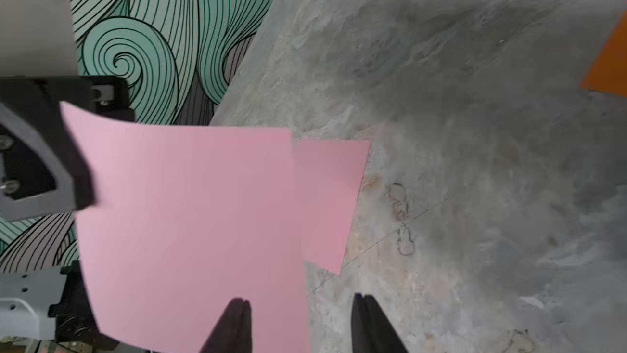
pointing line of jaws within 50 mm of the pink paper at (330, 161)
Answer yes or no. no
